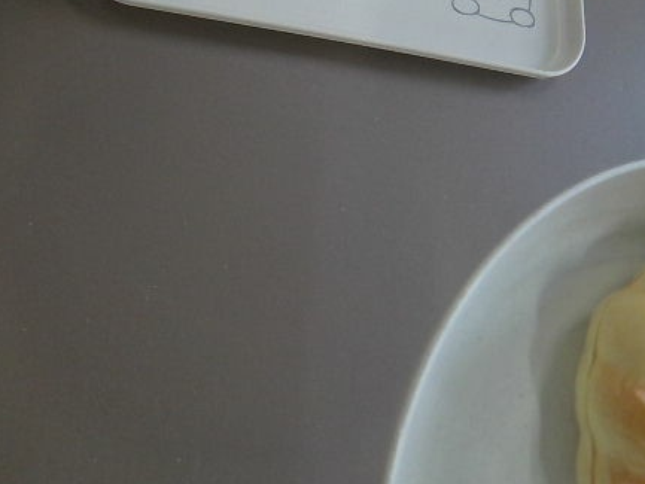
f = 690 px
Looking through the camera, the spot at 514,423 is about 181 millimeters away.
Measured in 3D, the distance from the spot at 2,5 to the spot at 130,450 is 208 millimeters.
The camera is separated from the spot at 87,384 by 305 millimeters.
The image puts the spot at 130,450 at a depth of 308 millimeters.
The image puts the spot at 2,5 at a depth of 310 millimeters.
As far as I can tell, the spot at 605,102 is 439 millimeters from the camera.
